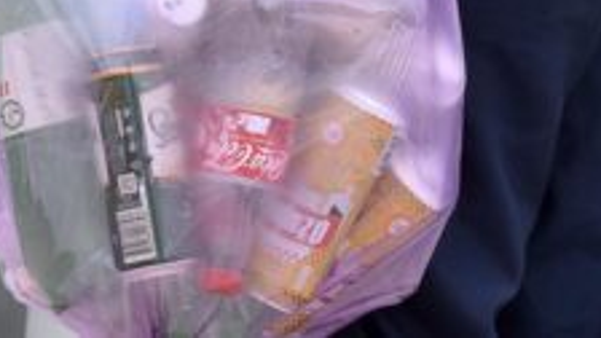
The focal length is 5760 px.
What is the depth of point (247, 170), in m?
4.594
